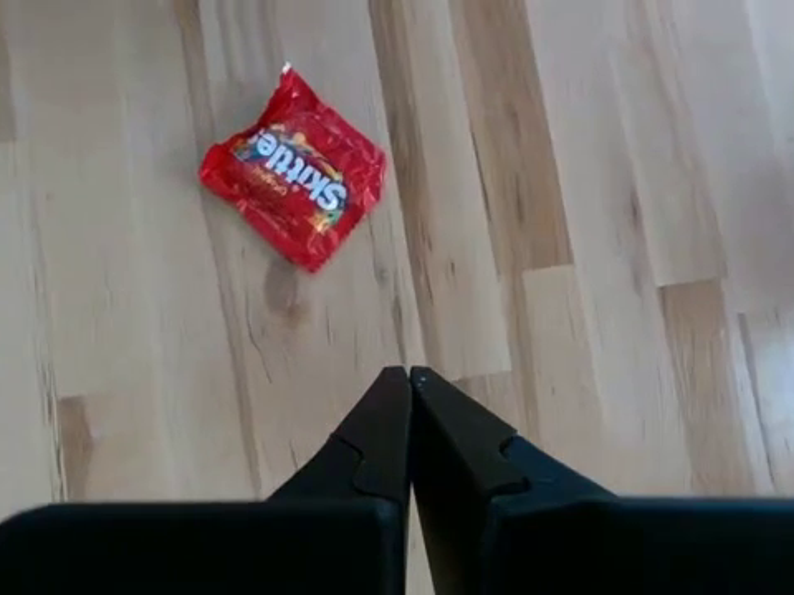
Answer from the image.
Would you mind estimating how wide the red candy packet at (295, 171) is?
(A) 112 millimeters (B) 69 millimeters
(B) 69 millimeters
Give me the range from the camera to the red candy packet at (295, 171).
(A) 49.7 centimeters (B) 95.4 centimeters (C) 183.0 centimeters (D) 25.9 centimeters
(D) 25.9 centimeters
